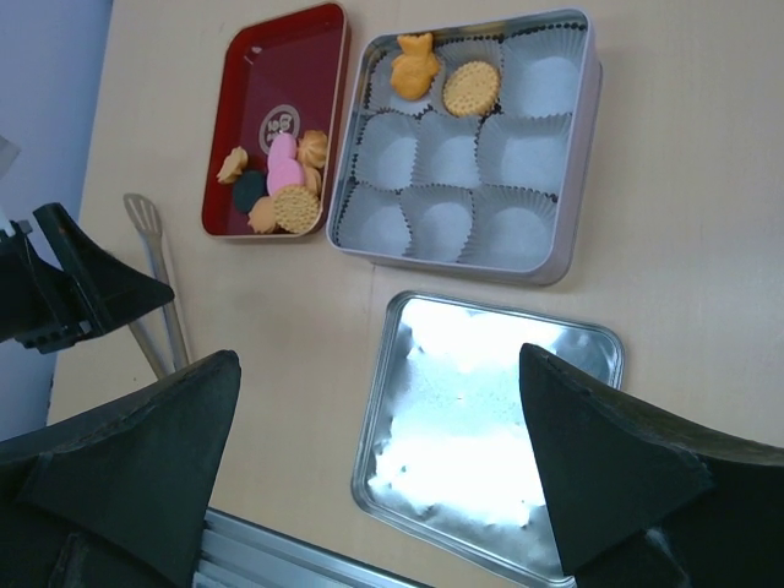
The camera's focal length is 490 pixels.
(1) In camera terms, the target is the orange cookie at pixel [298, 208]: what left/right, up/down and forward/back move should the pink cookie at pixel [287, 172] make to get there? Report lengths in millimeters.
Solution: right: 12; down: 37; back: 9
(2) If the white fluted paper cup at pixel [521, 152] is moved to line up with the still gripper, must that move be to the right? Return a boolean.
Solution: False
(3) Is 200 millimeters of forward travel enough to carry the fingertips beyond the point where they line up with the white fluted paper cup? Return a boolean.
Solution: False
